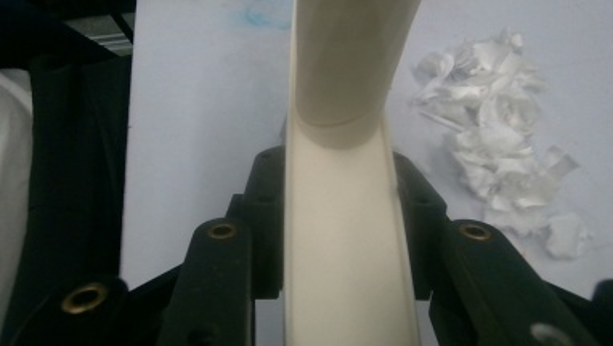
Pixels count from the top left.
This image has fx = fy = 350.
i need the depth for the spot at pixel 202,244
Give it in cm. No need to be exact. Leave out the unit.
7
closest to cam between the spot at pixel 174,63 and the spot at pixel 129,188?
spot at pixel 129,188
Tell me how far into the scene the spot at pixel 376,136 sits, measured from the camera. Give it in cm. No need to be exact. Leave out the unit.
10
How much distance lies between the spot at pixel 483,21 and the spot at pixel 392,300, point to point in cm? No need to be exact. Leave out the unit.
27
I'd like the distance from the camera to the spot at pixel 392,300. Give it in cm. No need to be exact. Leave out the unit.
7
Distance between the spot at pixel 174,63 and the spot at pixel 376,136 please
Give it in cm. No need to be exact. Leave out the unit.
18
